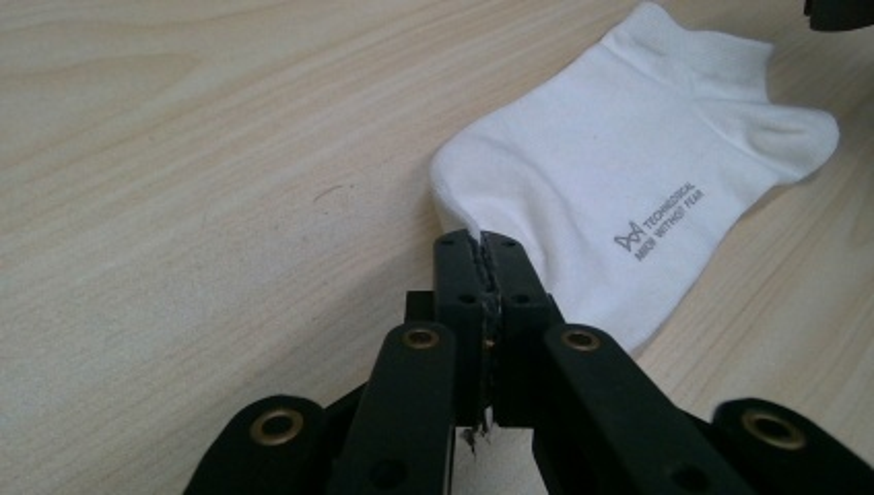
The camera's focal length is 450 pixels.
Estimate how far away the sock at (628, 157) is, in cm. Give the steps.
True span ≈ 8.0 cm
Opposite edges: (551, 80), (716, 244)
Span in pixels = √((716 − 551)² + (244 − 80)²) = 233 px
Distance = focal length × true span ÷ span in pixels = 450 × 8.0 ÷ 233 = 15.5 cm
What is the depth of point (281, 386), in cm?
10.2
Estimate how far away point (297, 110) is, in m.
0.136
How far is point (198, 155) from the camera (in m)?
0.122
